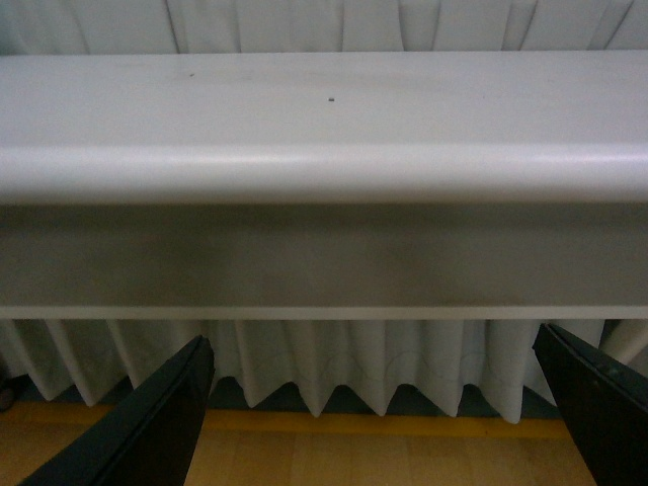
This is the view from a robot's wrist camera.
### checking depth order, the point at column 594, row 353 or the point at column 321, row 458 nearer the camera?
the point at column 594, row 353

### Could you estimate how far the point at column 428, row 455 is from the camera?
about 81.2 cm

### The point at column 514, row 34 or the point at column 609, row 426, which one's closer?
the point at column 609, row 426

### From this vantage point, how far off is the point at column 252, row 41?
about 50.5 cm

